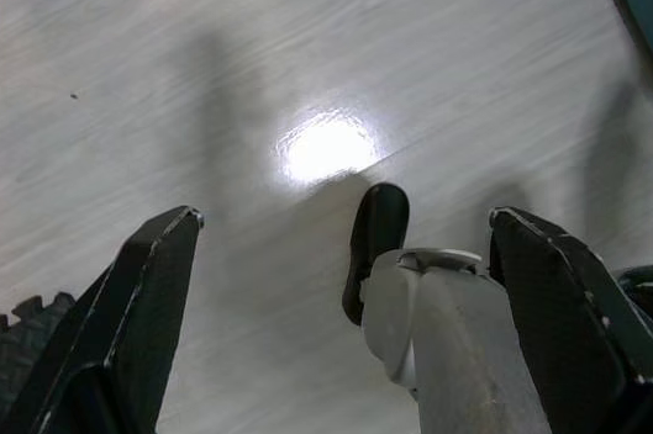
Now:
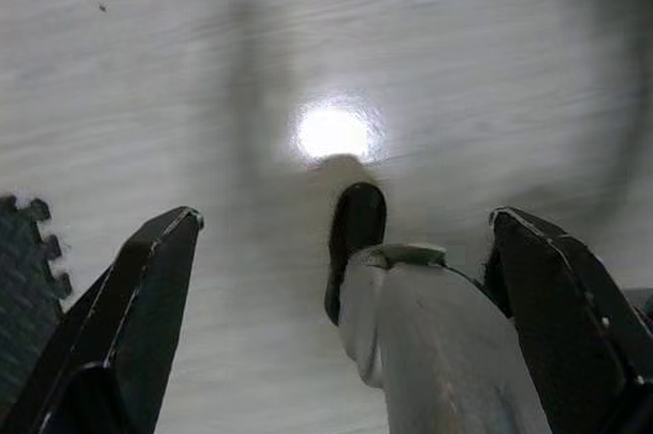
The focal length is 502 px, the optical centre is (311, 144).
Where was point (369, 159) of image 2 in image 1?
[364, 165]
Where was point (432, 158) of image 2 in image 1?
[423, 147]
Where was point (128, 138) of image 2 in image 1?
[132, 211]
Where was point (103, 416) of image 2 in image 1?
on the gripper
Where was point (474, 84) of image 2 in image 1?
[442, 67]
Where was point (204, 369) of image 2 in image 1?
[265, 410]
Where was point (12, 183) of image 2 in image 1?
[34, 283]
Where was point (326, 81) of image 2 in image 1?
[303, 105]
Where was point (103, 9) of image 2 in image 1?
[74, 96]
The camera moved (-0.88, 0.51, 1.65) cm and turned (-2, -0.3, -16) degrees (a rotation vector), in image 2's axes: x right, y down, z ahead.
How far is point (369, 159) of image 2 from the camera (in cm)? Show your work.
Match in image 1: (364, 165)
Lens distortion: small
Corrected for the turn = (364, 165) rotated by (2, 0.3, 16) degrees = (361, 162)
Disparity in x = 361 − 369 = -8 px, too small to triangulate
Depth by eye ≈ 64.9 cm
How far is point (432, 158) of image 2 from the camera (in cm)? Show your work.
Match in image 1: (423, 147)
Lens distortion: small
Corrected for the turn = (423, 147) rotated by (2, 0.3, 16) degrees = (423, 161)
Disparity in x = 423 − 432 = -9 px, too small to triangulate
Depth by eye ≈ 65.0 cm
